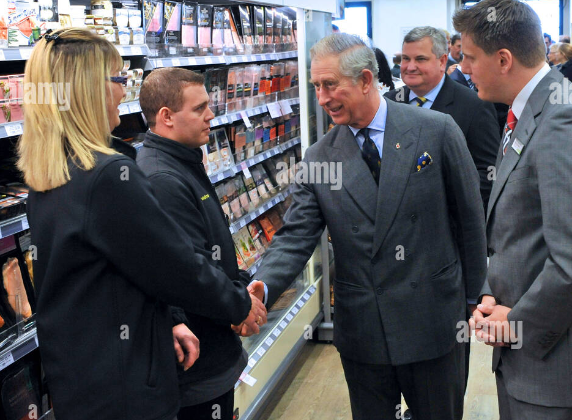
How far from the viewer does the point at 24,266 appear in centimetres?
259

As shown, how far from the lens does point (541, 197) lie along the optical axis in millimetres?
1745

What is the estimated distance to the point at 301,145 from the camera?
475 cm

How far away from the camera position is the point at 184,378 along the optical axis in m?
2.34

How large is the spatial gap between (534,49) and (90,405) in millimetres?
1432

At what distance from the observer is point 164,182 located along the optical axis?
7.24ft

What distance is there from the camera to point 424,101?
3.99 metres

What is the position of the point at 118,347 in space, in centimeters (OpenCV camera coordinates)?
(-39, 32, 170)

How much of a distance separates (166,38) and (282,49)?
1.45 m

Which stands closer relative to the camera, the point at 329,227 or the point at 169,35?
the point at 329,227

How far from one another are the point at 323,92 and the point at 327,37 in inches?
7.7

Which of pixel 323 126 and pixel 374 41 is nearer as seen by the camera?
pixel 323 126

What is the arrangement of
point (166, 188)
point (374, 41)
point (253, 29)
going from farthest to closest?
point (374, 41) > point (253, 29) > point (166, 188)

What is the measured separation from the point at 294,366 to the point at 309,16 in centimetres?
236

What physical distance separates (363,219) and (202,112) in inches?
25.7

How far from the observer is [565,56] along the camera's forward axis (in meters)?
9.37

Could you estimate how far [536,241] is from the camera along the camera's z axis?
1822 millimetres

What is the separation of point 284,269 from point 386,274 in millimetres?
352

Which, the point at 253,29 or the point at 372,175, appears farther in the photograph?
the point at 253,29

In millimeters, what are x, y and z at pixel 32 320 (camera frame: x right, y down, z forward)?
(-870, 381, 2514)

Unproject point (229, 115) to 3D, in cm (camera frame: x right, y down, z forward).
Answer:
(-30, -50, 379)

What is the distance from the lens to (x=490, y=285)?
1.98 metres

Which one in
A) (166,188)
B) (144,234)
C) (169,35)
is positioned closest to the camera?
(144,234)
